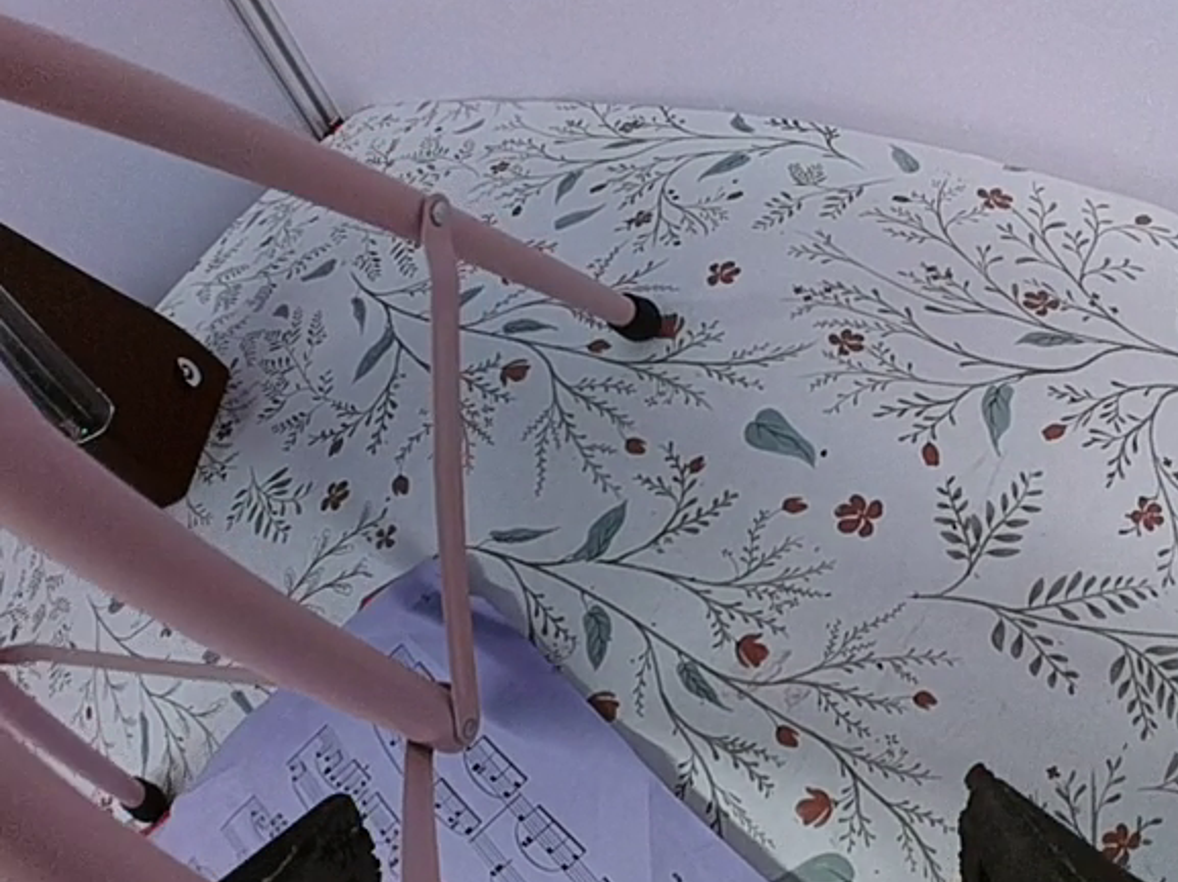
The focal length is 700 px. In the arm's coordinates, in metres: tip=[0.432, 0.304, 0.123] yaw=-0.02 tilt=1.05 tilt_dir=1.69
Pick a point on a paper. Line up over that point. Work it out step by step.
Paper: pixel (578, 870)
Where the gripper would land: (762, 861)
Gap right in the image ≈ -0.057 m
Gap up in the image ≈ 0.000 m
Image right, in the arm's axes = (cos(yaw), sin(yaw)) = (cos(-0.02), sin(-0.02)) = (1.000, -0.020)
Image up, in the arm's axes = (-sin(yaw), cos(yaw)) = (0.020, 1.000)
Move = gap right · image right + gap up · image up = -0.057 · (1.000, -0.020) + 0.000 · (0.020, 1.000) = (-0.057, 0.001) m
Target = tip + move = (0.432, 0.304) + (-0.057, 0.001) = (0.375, 0.305) m
Distance to move = √((-0.057)² + 0.001²) = 0.057 m
Lined up to begin with (within 0.02 m)? 0.057 ≥ 0.02, so no
